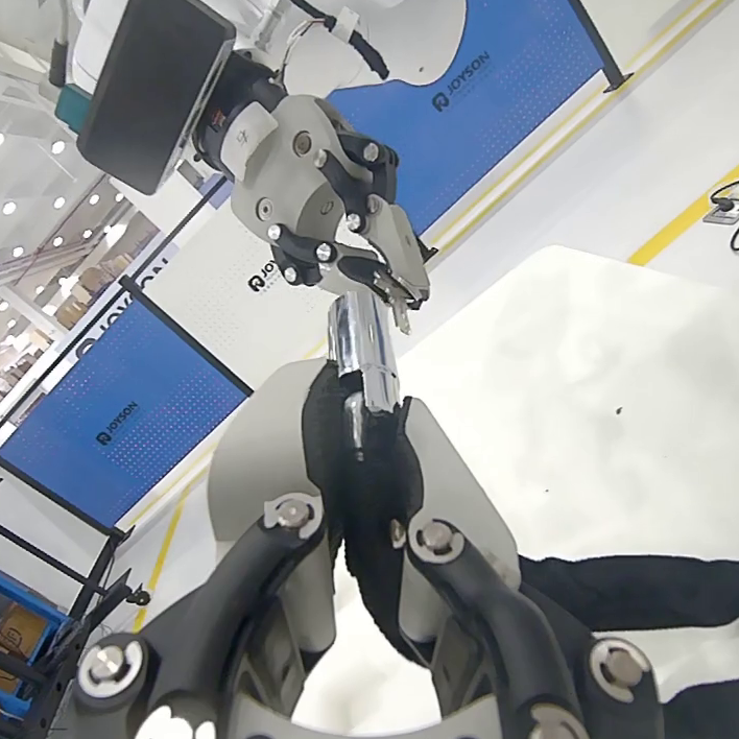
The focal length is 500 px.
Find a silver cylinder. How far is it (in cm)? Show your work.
Position in the image: (358, 318)
Endpoints: (331, 358), (392, 347)
Size in pixels = √((392 − 331)² + (358 − 347)²) = 62 px
Real size ≈ 1.6 cm
Distance from the camera = focal length × real size / size in pixels = 500 × 1.6 / 62 = 12.9 cm
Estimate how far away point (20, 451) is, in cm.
333.8
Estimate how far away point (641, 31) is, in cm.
275.6
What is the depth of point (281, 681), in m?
0.083
